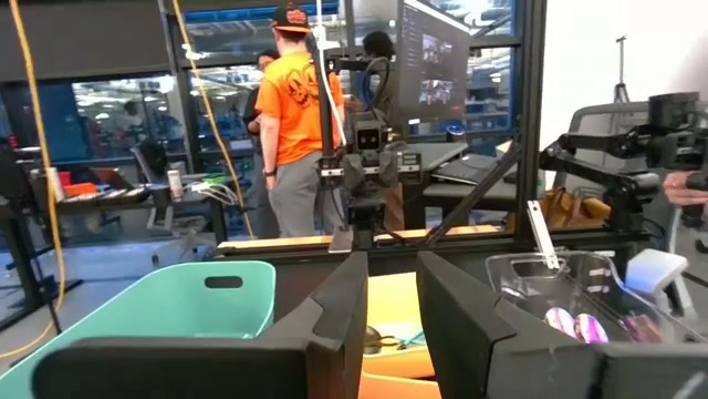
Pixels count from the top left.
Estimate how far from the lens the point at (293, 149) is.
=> Looking through the camera, the point at (293, 149) is about 1.77 meters away.
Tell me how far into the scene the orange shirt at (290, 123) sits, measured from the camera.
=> The range from the camera to the orange shirt at (290, 123) is 1.73 meters.
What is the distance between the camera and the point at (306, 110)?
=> The distance from the camera to the point at (306, 110) is 1.72 meters.
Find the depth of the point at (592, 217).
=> The estimated depth of the point at (592, 217) from the camera is 1.22 meters.
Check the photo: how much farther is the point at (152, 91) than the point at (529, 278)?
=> Compared with the point at (529, 278), the point at (152, 91) is farther from the lens by 2.96 meters.
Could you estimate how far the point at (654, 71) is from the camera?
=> The point at (654, 71) appears at a camera distance of 2.98 meters.
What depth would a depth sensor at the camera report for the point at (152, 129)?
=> The camera depth at the point at (152, 129) is 3.56 meters.
